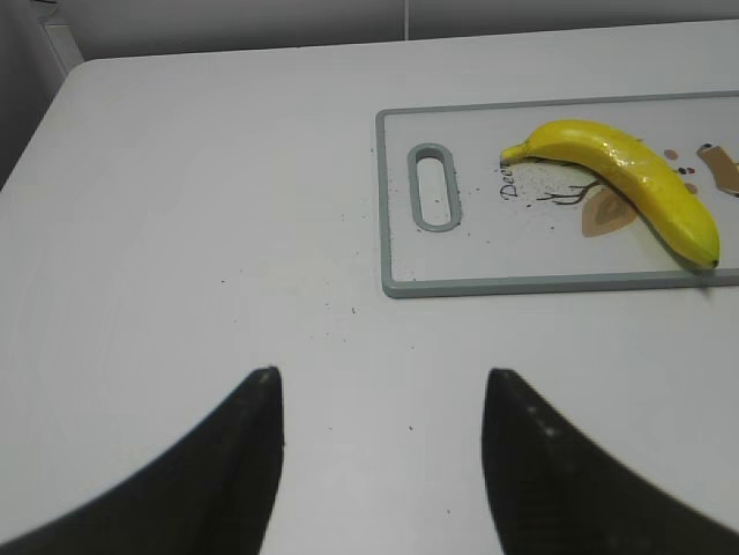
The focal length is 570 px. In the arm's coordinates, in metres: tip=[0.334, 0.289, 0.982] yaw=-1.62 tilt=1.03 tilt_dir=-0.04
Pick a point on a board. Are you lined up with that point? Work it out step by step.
Board: at (521, 248)
Going straight down, the gripper lands: below the image
Offset right in the image: about 0.108 m
Offset up in the image: about 0.230 m
Image right, in the arm's axes = (cos(yaw), sin(yaw)) = (cos(-1.62), sin(-1.62)) = (-0.049, -0.999)
Image up, in the arm's axes = (-sin(yaw), cos(yaw)) = (0.999, -0.049)
Move = offset right * image right + offset up * image up = 0.108 * (-0.049, -0.999) + 0.230 * (0.999, -0.049) = (0.224, -0.119) m
Goal = tip + move = (0.334, 0.289) + (0.224, -0.119) = (0.558, 0.170) m
Distance to move = sqrt(0.224^2 + (-0.119)^2) = 0.254 m
Lined up (within 0.02 m)? 0.254 >= 0.02, so no
